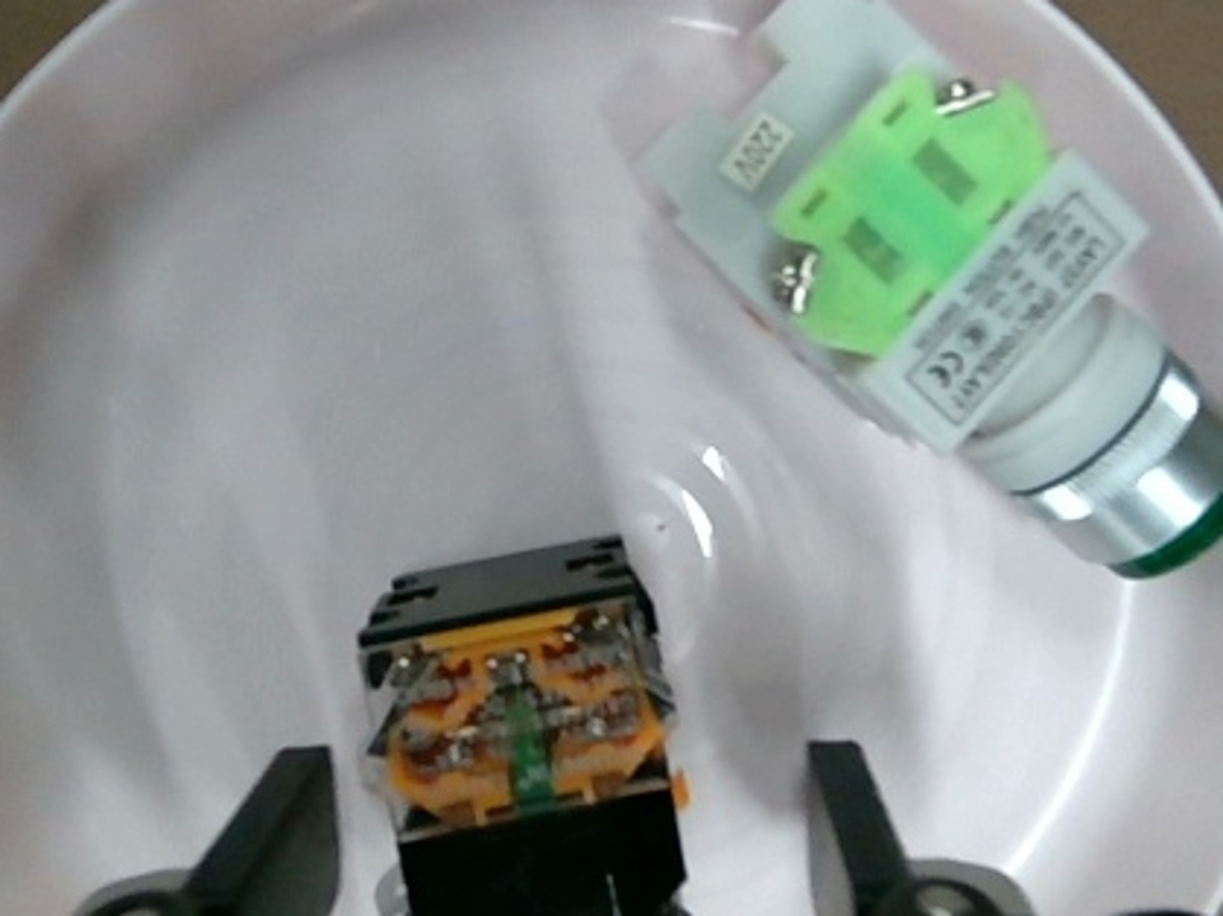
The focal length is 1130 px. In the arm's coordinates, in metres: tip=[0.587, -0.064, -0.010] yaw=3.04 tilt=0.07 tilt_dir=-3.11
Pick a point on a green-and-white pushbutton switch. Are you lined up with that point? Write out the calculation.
Green-and-white pushbutton switch: at (944, 287)
Where the gripper would land: (569, 789)
Offset right in the image ≈ 0.043 m
Offset up in the image ≈ 0.074 m
Image right, in the arm's axes = (cos(yaw), sin(yaw)) = (cos(3.04), sin(3.04)) = (-0.995, 0.101)
Image up, in the arm's axes = (-sin(yaw), cos(yaw)) = (-0.101, -0.995)
Move = offset right × image right + offset up × image up = 0.043 × (-0.995, 0.101) + 0.074 × (-0.101, -0.995) = (-0.050, -0.069) m
Target = tip + move = (0.587, -0.064) + (-0.050, -0.069) = (0.537, -0.133) m
Length of the move = √((-0.050)² + (-0.069)²) = 0.085 m
Lined up (within 0.02 m)? 0.085 ≥ 0.02, so no
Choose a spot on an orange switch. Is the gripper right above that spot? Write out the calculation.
Orange switch: at (526, 771)
Where the gripper would land: (569, 789)
Offset right in the image ≈ -0.005 m
Offset up in the image ≈ 0.020 m
Image right, in the arm's axes = (cos(yaw), sin(yaw)) = (cos(3.04), sin(3.04)) = (-0.995, 0.101)
Image up, in the arm's axes = (-sin(yaw), cos(yaw)) = (-0.101, -0.995)
Move = offset right × image right + offset up × image up = -0.005 × (-0.995, 0.101) + 0.020 × (-0.101, -0.995) = (0.003, -0.020) m
Target = tip + move = (0.587, -0.064) + (0.003, -0.020) = (0.590, -0.084) m
Length of the move = √(0.003² + (-0.020)²) = 0.02022 m
Lined up (within 0.02 m)? 0.02022 ≥ 0.02, so no
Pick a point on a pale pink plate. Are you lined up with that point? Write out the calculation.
Pale pink plate: at (144, 348)
Where the gripper would land: (569, 789)
Offset right in the image ≈ -0.055 m
Offset up in the image ≈ 0.066 m
Image right, in the arm's axes = (cos(yaw), sin(yaw)) = (cos(3.04), sin(3.04)) = (-0.995, 0.101)
Image up, in the arm's axes = (-sin(yaw), cos(yaw)) = (-0.101, -0.995)
Move = offset right × image right + offset up × image up = -0.055 × (-0.995, 0.101) + 0.066 × (-0.101, -0.995) = (0.048, -0.071) m
Target = tip + move = (0.587, -0.064) + (0.048, -0.071) = (0.635, -0.135) m
Length of the move = √(0.048² + (-0.071)²) = 0.086 m
Lined up (within 0.02 m)? 0.086 ≥ 0.02, so no
